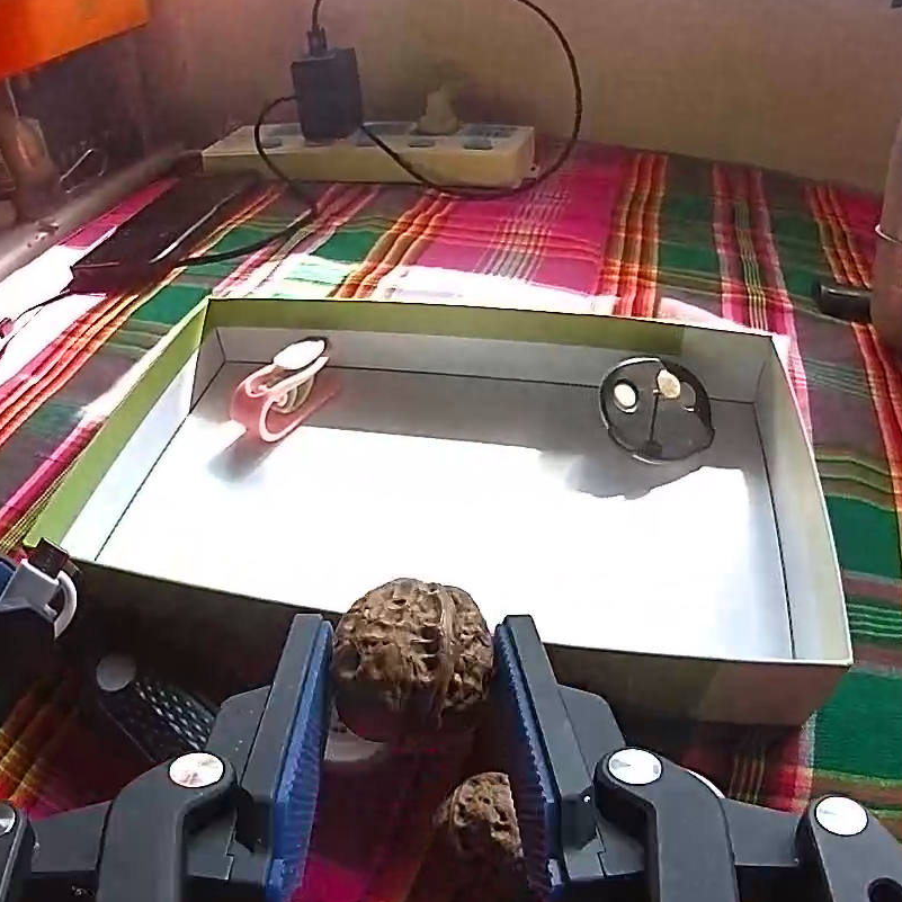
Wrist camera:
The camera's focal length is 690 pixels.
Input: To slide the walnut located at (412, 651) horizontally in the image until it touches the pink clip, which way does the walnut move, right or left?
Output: left
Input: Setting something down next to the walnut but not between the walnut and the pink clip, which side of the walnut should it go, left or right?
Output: right
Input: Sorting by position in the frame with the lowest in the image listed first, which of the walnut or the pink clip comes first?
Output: the walnut
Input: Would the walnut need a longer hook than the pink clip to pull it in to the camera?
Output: no
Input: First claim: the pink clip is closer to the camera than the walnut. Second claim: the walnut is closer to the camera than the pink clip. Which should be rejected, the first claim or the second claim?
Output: the first claim
